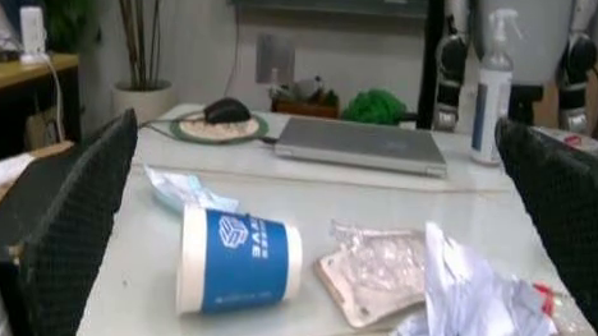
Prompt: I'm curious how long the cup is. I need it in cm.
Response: 12.1 centimeters.

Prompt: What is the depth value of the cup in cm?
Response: 39.5 centimeters.

